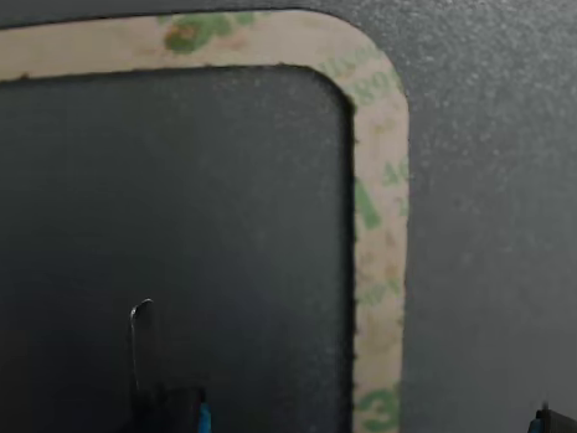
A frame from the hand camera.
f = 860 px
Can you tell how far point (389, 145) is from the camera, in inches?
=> about 6.4 inches
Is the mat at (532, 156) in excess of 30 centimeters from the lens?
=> nope
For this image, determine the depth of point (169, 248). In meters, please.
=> about 0.174 meters
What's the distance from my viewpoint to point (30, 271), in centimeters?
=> about 17.3 centimeters
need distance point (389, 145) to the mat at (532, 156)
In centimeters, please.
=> about 3.1 centimeters
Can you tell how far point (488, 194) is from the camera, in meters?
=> about 0.171 meters
